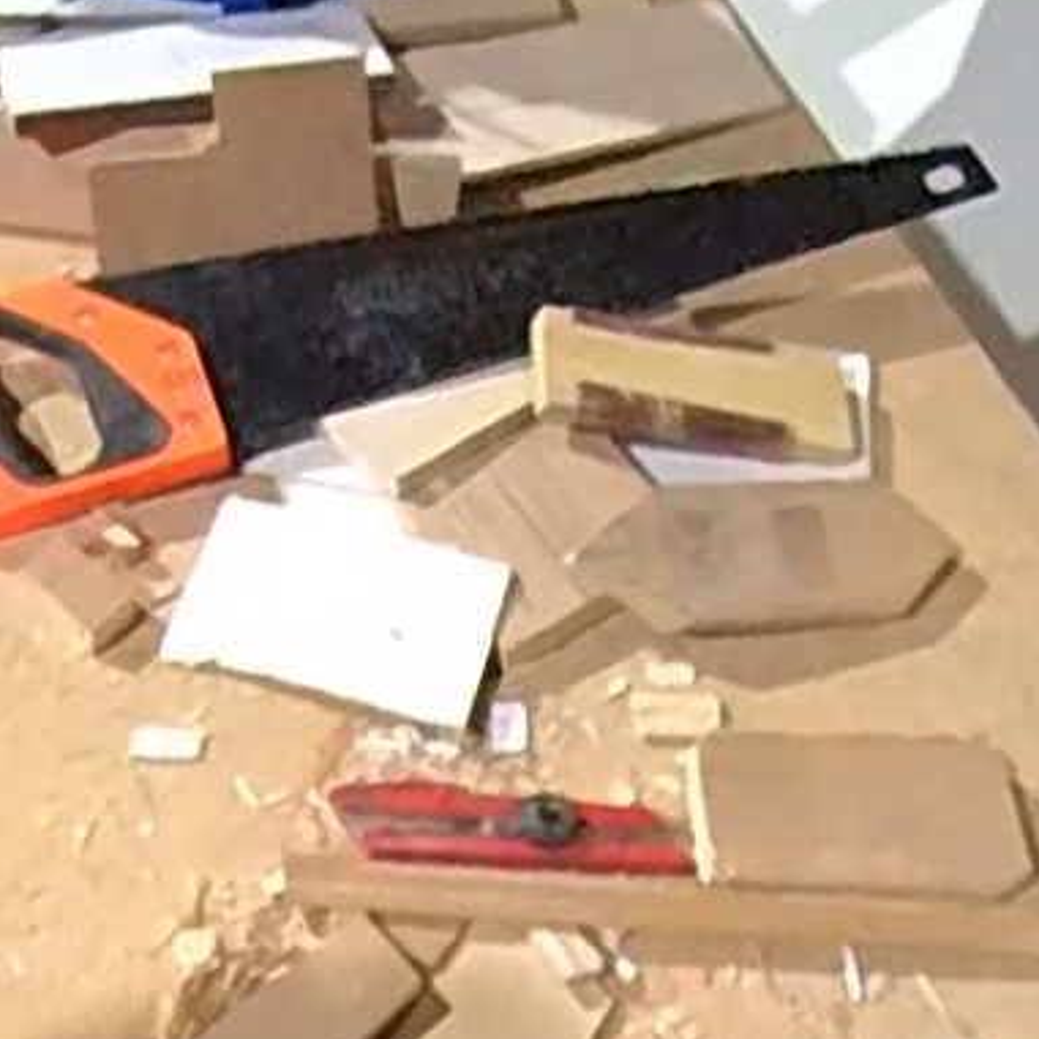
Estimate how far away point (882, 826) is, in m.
0.679
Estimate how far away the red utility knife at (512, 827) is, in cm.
68.2
